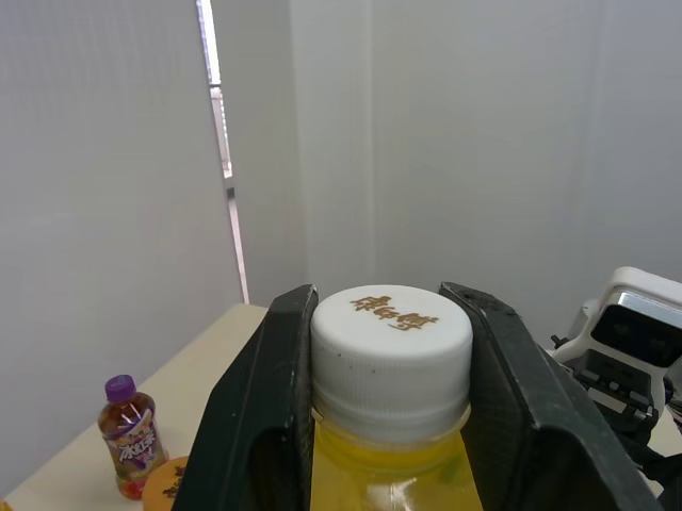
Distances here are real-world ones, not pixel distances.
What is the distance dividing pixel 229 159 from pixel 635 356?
0.912 m

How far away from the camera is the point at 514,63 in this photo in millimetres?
828

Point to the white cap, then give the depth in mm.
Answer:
(393,357), 69 mm

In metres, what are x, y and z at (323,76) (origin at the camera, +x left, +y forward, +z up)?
(0.041, 0.871, 0.377)

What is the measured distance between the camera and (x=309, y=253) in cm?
99.0

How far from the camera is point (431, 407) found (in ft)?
0.236

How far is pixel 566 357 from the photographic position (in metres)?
0.238

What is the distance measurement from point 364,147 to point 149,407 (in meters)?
0.737

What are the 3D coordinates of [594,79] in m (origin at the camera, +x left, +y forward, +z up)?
(-0.483, 0.799, 0.342)

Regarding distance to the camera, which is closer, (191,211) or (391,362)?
(391,362)

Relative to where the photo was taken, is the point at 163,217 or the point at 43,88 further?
the point at 163,217

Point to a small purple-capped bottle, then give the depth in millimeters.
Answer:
[127, 431], 449 millimeters

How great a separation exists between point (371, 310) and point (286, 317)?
1.7 cm

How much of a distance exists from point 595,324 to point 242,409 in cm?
20.9

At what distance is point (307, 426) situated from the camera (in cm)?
6.9

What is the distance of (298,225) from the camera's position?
96.0 centimetres

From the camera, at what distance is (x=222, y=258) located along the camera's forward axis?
0.971 meters

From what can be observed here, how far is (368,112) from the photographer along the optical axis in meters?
0.978

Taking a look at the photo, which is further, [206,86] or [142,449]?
[206,86]
